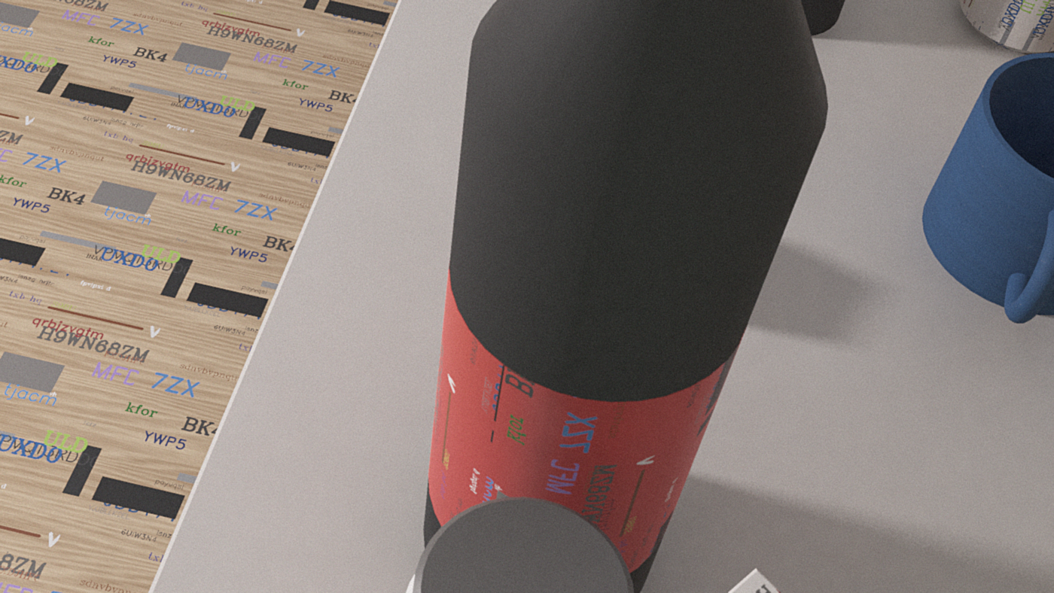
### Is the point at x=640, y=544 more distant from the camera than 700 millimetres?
Nope

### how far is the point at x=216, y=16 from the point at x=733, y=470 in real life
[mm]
1218

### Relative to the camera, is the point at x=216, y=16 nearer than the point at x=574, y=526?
Nope

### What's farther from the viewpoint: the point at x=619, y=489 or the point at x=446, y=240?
point at x=446, y=240

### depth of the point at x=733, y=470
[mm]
527

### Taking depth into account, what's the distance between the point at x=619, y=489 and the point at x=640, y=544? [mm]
50

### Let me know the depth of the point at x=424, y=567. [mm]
337

